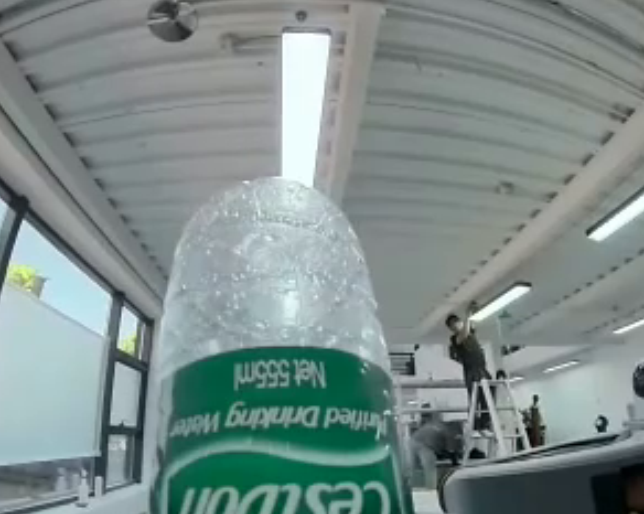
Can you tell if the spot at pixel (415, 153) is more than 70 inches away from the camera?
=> Yes
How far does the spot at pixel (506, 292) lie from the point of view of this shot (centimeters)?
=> It's 367.4 centimeters away.
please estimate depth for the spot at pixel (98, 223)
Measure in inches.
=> It's roughly 96.4 inches from the lens.
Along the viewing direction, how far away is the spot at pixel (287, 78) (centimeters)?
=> It's 150.5 centimeters away.
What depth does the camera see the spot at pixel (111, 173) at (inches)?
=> It's 90.1 inches away.
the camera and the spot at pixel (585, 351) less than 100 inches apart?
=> No
